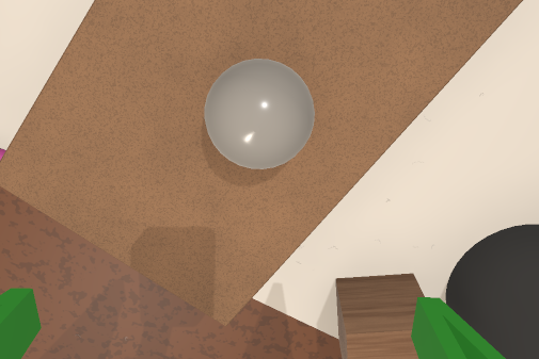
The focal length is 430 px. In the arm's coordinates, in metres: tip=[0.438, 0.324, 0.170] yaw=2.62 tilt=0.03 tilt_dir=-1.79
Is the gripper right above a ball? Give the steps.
Ball: pixel (259, 113)
Going straight down, the gripper lands at: (254, 154)
Error right in the picture ≈ 0.003 m
Error up in the picture ≈ 0.028 m
Picture right, in the arm's axes = (cos(yaw), sin(yaw)) = (cos(2.62), sin(2.62)) = (-0.867, 0.498)
Picture up, in the arm's axes = (-sin(yaw), cos(yaw)) = (-0.498, -0.867)
Move = error right * picture right + error up * picture up = 0.003 * (-0.867, 0.498) + 0.028 * (-0.498, -0.867) = (-0.017, -0.023) m
Goal = tip + move = (0.438, 0.324) + (-0.017, -0.023) = (0.421, 0.301) m
Distance to move = sqrt((-0.017)^2 + (-0.023)^2) = 0.029 m
Lined up (within 0.02 m)? 0.029 >= 0.02, so no
